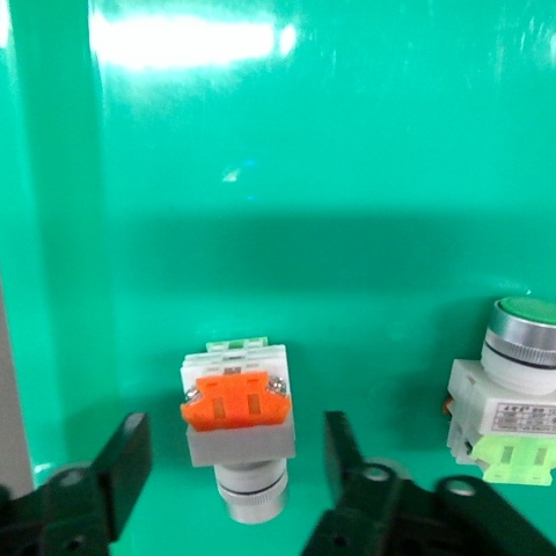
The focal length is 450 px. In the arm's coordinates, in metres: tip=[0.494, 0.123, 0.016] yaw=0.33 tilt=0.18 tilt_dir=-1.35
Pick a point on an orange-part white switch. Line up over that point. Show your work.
Orange-part white switch: at (236, 423)
Spot straight below the gripper: (237, 452)
Gap right in the image ≈ 0.001 m
Gap up in the image ≈ 0.018 m
Image right, in the arm's axes = (cos(yaw), sin(yaw)) = (cos(0.33), sin(0.33)) = (0.946, 0.324)
Image up, in the arm's axes = (-sin(yaw), cos(yaw)) = (-0.324, 0.946)
Move = gap right · image right + gap up · image up = 0.001 · (0.946, 0.324) + 0.018 · (-0.324, 0.946) = (-0.005, 0.017) m
Goal = tip + move = (0.494, 0.123) + (-0.005, 0.017) = (0.489, 0.140) m
Distance to move = √((-0.005)² + 0.017²) = 0.018 m
Lined up already (within 0.02 m)? 0.018 < 0.02, so yes
